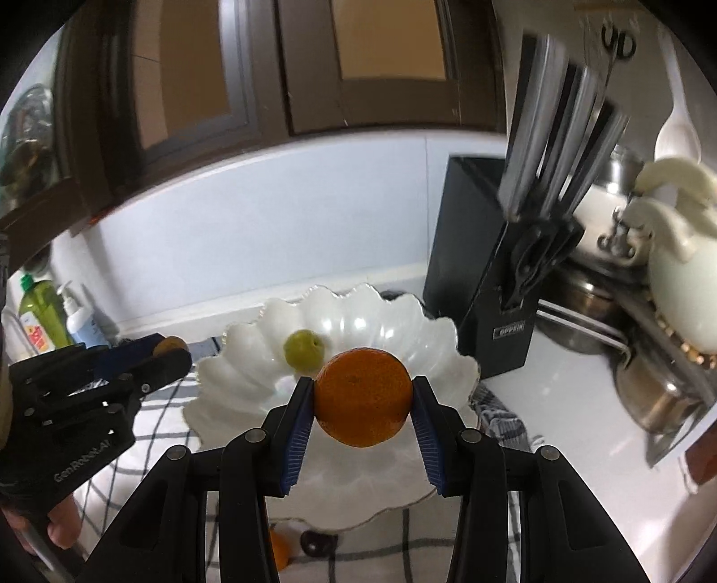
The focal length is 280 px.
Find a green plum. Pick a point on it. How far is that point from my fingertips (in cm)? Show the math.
Where the fingertips would meet: pixel (365, 384), depth ≈ 12.9 cm
Green plum: pixel (304, 350), depth ≈ 30.7 cm
Ahead = object depth - fingertip depth = 30.7 - 12.9 = 17.8 cm
Right of the fingertips ≈ -6.8 cm
Down from the fingertips ≈ 1.1 cm
Straight-line distance = √(ahead² + right² + down²) = √(17.8² + (-6.8)² + 1.1²) = 19.1 cm
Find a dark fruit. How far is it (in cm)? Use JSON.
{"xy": [316, 541], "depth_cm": 15.9}
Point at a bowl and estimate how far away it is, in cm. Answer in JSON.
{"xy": [429, 340], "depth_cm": 29.3}
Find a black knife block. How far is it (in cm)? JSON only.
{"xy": [493, 268], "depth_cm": 21.1}
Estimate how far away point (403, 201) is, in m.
0.356
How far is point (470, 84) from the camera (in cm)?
31.0
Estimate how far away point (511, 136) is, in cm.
13.6
